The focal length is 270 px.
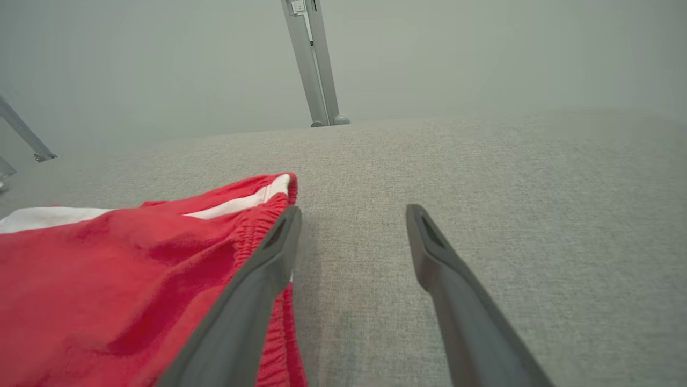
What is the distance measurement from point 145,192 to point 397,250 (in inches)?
10.79

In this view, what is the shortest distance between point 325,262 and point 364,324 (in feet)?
0.16

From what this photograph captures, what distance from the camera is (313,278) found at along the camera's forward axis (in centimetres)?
16.9

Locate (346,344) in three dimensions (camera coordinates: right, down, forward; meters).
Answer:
(0.002, 0.079, 0.137)

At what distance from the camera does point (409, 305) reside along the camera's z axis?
0.15 m

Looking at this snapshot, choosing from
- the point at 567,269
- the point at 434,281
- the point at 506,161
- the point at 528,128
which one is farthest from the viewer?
the point at 528,128

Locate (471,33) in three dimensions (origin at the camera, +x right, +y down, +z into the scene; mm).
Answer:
(253, -313, 512)

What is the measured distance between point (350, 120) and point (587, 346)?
2.024 feet

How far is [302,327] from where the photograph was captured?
0.484 ft

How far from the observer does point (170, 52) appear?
60.6 cm

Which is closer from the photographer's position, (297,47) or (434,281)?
(434,281)

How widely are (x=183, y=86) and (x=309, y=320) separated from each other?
721 mm

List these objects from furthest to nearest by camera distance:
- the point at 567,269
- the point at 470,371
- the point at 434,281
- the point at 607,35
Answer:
the point at 607,35
the point at 567,269
the point at 434,281
the point at 470,371

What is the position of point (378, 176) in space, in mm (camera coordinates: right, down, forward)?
(32, -15, 241)

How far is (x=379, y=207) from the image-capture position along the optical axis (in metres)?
0.21

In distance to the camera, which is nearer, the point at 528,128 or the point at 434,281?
the point at 434,281

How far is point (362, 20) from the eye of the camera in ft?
1.72

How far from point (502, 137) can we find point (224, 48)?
0.60 meters

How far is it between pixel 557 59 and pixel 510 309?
608mm

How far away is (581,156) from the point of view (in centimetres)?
22.5

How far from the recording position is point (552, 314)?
132mm

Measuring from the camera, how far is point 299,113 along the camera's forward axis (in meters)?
0.67

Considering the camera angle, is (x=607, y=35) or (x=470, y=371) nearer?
(x=470, y=371)
